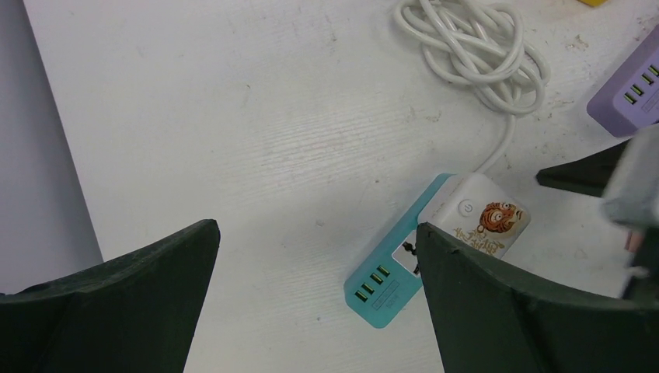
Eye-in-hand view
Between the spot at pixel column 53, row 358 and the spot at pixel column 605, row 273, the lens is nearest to the spot at pixel column 53, row 358.
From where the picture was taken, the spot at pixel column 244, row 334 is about 348 millimetres away.
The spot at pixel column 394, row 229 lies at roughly 329 millimetres from the camera.
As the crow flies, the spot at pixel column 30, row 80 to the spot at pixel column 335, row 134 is 314 millimetres.
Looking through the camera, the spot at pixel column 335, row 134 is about 335 millimetres away.
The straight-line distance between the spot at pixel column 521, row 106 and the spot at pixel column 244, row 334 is 362 millimetres.
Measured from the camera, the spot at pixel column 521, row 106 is 329 millimetres away.
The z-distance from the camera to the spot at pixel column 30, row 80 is 338 millimetres.
